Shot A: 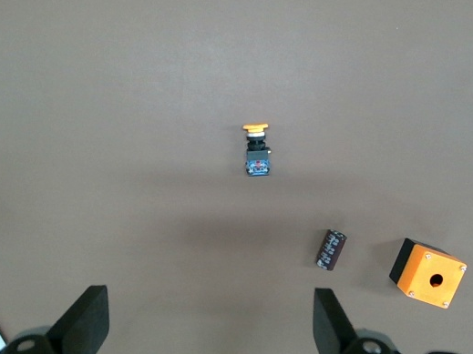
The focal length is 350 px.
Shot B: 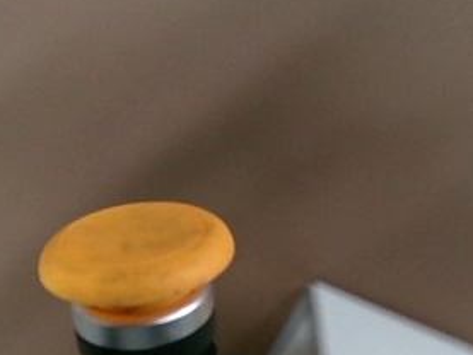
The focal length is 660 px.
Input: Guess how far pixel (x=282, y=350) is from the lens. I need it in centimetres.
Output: 52.0 cm
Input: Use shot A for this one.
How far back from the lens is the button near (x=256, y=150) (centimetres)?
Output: 54.2 cm
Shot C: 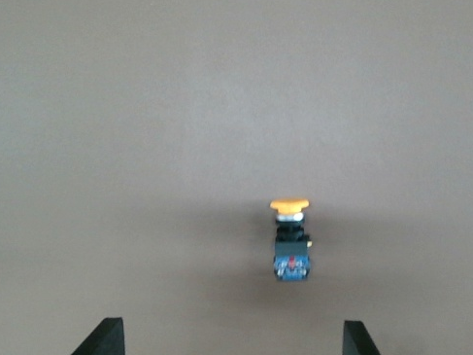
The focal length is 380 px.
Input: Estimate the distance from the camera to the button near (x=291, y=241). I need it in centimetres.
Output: 37.0 cm
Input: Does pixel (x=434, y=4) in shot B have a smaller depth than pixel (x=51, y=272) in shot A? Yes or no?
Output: yes
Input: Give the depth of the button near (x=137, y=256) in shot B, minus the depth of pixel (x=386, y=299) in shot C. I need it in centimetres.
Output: -25.5 cm
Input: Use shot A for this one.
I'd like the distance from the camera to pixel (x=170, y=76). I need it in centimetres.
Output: 54.7 cm
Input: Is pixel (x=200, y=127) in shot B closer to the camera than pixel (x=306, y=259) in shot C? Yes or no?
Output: no
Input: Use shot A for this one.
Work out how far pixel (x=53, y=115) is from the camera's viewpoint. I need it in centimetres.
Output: 55.7 cm
